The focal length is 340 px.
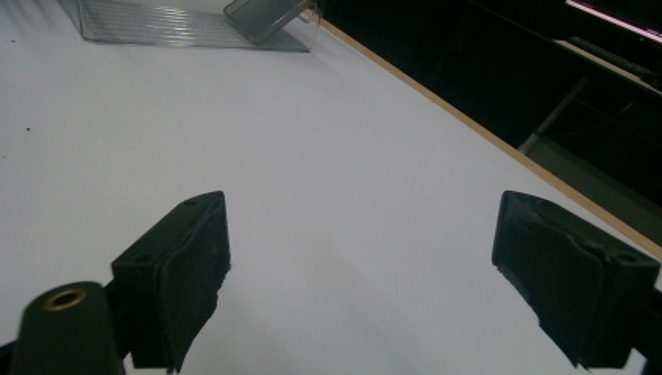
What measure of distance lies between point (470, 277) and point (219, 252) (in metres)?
0.19

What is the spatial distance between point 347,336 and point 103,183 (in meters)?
0.15

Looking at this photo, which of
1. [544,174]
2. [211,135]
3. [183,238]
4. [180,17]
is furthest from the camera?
[544,174]

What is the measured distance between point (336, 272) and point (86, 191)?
0.457 ft

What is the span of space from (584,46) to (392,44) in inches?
28.34

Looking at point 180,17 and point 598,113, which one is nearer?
point 180,17

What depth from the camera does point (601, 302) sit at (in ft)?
0.21

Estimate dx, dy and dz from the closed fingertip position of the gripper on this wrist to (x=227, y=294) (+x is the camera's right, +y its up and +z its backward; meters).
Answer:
(-0.057, -0.044, -0.048)

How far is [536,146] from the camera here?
5.127ft

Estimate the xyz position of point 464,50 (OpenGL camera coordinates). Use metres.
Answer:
(0.593, 0.603, -1.492)

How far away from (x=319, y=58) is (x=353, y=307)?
34.8 centimetres

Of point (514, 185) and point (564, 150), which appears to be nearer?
point (514, 185)

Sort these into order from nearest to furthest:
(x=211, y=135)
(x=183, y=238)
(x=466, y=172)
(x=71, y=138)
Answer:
(x=183, y=238) → (x=71, y=138) → (x=211, y=135) → (x=466, y=172)

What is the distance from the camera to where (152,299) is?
2.37 inches

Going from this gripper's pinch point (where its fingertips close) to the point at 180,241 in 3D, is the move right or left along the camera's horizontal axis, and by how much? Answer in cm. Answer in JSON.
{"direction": "left", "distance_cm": 3.9}

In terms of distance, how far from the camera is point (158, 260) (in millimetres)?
61

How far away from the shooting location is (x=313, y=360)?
15.0 centimetres

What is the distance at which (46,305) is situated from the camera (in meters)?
0.06

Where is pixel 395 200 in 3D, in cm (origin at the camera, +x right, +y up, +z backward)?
(5.0, -1.0, -26.2)

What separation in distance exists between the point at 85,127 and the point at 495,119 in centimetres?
182.6

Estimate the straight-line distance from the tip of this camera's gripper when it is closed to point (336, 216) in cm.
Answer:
11.4

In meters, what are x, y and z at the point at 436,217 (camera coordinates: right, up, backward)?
(0.082, -0.024, -0.263)

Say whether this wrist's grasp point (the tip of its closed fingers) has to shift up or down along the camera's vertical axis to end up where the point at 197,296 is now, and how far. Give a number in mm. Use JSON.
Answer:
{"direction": "down", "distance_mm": 17}

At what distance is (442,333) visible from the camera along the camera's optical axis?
184mm

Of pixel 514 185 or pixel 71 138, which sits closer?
pixel 71 138

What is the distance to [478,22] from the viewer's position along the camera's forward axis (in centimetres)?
105.5

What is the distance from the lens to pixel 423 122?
397 millimetres
